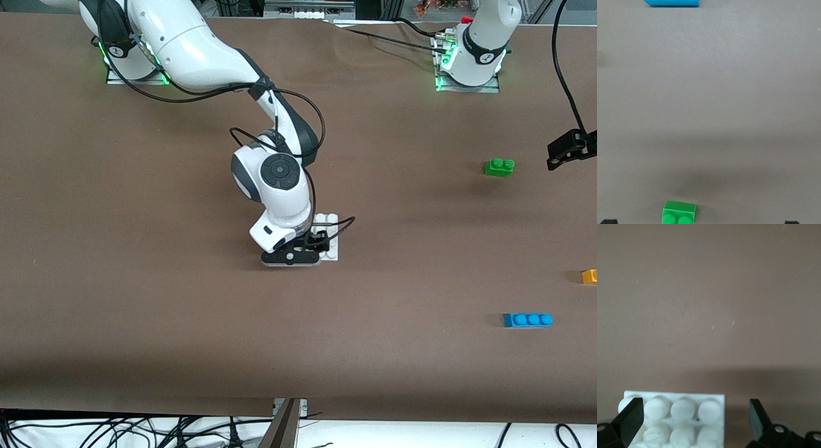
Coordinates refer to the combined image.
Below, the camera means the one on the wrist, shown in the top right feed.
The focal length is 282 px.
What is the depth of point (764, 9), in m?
0.523
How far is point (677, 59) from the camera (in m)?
0.537
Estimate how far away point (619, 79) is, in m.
0.543
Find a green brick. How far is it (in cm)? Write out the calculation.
Pixel: (680, 214)
Opposite edges: (662, 213), (695, 217)
Apparent span = √((695 - 662)² + (217 - 213)²) = 33 px
Actual span ≈ 6.3 cm
Depth = focal length · actual span / apparent span = 282 · 6.3 / 33 = 53.8 cm
